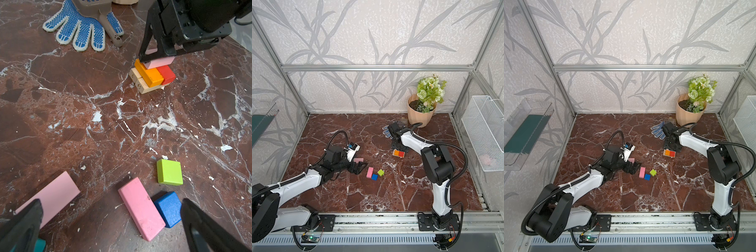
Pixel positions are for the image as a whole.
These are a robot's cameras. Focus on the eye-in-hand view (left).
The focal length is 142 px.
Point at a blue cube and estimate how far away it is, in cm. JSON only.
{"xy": [168, 208], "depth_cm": 17.9}
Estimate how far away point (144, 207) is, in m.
0.173
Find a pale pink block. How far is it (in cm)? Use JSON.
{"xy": [54, 196], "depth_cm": 15.7}
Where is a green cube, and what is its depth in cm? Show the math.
Location: (169, 171)
Edge pixels: (157, 173), (181, 171)
Apparent span = sqrt((181 - 157)^2 + (173 - 171)^2) = 24 px
True span: about 3.5 cm
Depth = focal length * true span / apparent span = 142 * 3.5 / 24 = 20.7 cm
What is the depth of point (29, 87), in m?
0.224
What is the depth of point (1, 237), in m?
0.062
